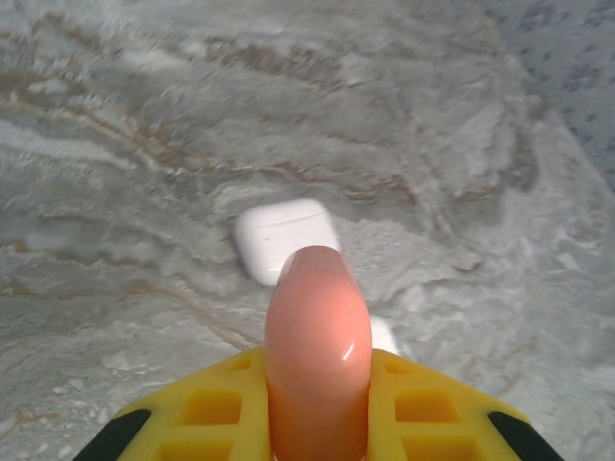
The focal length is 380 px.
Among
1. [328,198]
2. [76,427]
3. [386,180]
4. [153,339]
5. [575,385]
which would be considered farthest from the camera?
[575,385]

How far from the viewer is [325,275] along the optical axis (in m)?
0.08

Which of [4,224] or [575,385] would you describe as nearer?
[4,224]

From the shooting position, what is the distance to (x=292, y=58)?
11.62 inches

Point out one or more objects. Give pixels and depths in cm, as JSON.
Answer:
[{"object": "salmon-pink case", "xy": [317, 327], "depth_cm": 6.9}]

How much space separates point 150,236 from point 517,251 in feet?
1.04

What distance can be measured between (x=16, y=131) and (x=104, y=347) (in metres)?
0.11

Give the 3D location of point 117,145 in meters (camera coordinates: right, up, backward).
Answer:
(-0.103, 0.045, -0.198)

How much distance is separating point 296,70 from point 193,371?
0.23 metres

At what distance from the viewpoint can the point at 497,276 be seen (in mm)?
319

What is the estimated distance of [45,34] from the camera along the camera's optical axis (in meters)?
0.20

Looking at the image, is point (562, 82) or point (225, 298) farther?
point (562, 82)

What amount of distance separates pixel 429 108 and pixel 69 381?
35.4 cm

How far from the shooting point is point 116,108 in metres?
0.21

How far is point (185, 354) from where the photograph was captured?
0.578ft

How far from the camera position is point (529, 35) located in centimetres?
58.1

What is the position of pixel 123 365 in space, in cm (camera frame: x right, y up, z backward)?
(-8.2, -5.8, -16.2)

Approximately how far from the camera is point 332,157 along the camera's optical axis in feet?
0.90
